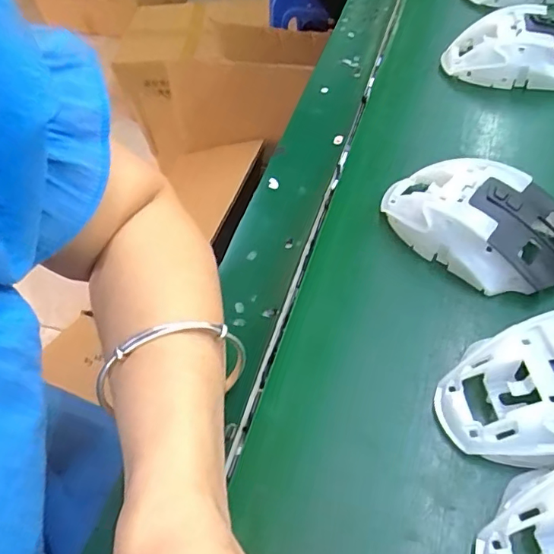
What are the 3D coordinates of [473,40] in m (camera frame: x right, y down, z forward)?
(0.155, -0.187, 0.403)

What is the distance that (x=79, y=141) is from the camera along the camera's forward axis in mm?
236

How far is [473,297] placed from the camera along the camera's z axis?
28.9 centimetres

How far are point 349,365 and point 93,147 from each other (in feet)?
0.564

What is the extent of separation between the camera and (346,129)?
386 mm

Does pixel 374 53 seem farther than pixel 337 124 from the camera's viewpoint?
Yes

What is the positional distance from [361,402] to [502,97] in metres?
0.269

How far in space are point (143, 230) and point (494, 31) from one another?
1.016 feet

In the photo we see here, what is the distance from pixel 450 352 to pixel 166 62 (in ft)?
4.917

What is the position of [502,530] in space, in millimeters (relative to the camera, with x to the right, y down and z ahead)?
(90, 101, 203)

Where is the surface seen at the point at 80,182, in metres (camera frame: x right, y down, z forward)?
(-0.088, -0.042, 0.235)

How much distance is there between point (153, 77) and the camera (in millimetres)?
1572

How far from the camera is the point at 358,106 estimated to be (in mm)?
405

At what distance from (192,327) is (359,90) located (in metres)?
0.274

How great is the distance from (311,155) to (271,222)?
2.67 inches

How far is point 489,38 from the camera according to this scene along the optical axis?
387 mm

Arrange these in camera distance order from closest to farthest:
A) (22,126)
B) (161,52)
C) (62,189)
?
1. (22,126)
2. (62,189)
3. (161,52)

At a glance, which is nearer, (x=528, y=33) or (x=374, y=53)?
(x=528, y=33)

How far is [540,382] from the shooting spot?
22.6 centimetres

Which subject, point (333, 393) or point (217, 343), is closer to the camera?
point (217, 343)

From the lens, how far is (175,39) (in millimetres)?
1566

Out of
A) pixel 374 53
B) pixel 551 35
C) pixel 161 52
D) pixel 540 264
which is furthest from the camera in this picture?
pixel 161 52

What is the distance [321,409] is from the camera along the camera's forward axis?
0.274 m
